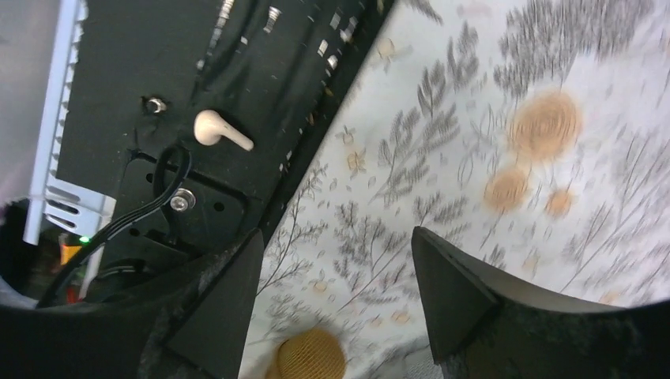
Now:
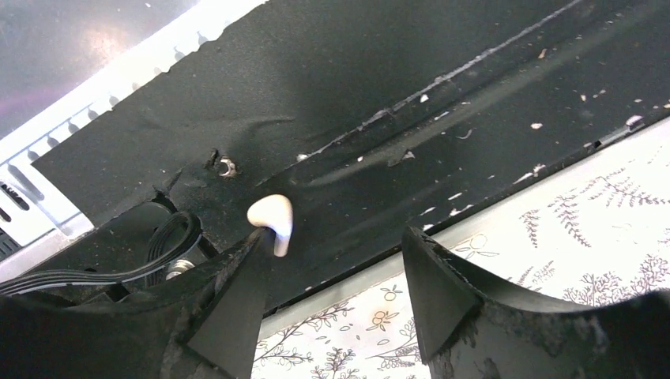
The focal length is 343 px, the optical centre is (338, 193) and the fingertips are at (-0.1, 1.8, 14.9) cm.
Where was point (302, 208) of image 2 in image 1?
[233, 107]
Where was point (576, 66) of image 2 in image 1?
out of view
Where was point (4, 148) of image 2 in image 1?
[38, 177]
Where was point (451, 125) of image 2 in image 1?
out of view
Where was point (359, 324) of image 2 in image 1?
[341, 176]
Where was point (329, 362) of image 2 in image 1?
[341, 221]
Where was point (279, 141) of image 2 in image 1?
[177, 61]
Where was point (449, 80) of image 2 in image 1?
out of view
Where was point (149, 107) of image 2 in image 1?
[86, 94]
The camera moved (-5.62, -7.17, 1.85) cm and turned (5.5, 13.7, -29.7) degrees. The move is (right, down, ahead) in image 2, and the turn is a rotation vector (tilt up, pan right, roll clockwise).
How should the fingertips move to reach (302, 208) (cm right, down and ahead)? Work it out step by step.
In image 1: (233, 107)
Lens distortion: small
Corrected for the turn = (233, 107) rotated by (-5.5, -13.7, 29.7) degrees = (197, 70)
Parallax in y = 70 - 208 = -138 px
Pixels from centre = 70 - 193 = -123 px
Depth = (focal length · move down - pixels from centre · move ahead) / parallax = (343 · (-7.17) - (-123) · 1.85) / (-138) = (-2459.31 - (-227.55)) / (-138) = -2231.76 / (-138) = 16.2 cm
Right of the camera = (x - centre x) · depth / focal length = (302 - 338) · 16.2 / 343 = -1.7 cm
Down from the camera = (y - centre y) · depth / focal length = (208 - 193) · 16.2 / 343 = 0.7 cm
Offset = (right, down, depth) - fingertips = (-1.7, 0.7, 16.2) - (-0.1, 1.8, 14.9) = (-1.6, -1.1, 1.3) cm
Between the fingers? no
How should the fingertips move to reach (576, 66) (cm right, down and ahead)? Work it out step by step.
In image 1: out of view, so can't triangulate
Depth ≈ 13.9 cm
Right of the camera ≈ 9.8 cm
Down from the camera ≈ -5.2 cm
Offset = (right, down, depth) - fingertips = (9.8, -5.2, 13.9) - (-0.1, 1.8, 14.9) = (9.9, -7.0, -1.0) cm
Between the fingers? no
